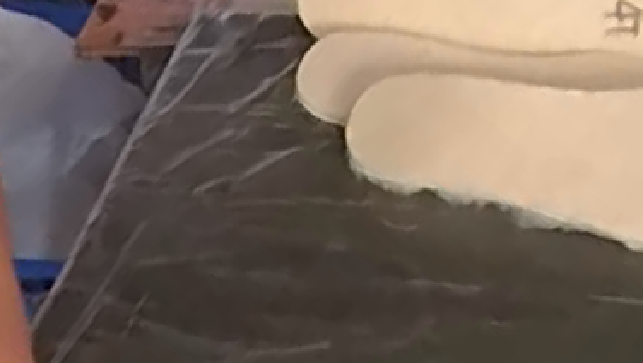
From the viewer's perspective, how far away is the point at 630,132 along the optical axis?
496 mm

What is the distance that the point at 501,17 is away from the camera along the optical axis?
557 mm

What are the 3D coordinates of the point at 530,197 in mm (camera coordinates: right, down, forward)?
(106, 8, 495)

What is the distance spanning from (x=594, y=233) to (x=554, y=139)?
5.3 centimetres

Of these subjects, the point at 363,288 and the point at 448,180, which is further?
the point at 448,180

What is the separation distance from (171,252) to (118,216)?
0.046 m

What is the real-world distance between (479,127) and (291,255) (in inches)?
4.78

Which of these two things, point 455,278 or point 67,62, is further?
point 67,62

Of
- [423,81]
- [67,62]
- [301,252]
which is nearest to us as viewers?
[301,252]

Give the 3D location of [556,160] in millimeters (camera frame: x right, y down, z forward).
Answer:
(120, -11, 500)

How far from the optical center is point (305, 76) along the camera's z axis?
597mm

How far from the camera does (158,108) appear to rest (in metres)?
0.585

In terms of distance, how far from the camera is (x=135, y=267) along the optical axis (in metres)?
0.474

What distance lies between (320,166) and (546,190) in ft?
0.403

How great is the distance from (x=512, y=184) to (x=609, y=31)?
4.91 inches

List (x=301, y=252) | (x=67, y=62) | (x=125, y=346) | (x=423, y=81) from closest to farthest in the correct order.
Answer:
1. (x=125, y=346)
2. (x=301, y=252)
3. (x=423, y=81)
4. (x=67, y=62)

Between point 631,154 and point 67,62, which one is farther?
point 67,62

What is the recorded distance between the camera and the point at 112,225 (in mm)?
505

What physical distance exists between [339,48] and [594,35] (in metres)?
0.152

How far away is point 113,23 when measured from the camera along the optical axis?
71.1cm

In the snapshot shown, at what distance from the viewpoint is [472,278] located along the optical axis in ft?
1.543

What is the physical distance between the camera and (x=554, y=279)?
1.545 feet

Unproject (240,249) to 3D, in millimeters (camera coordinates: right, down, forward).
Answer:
(-39, 33, 489)
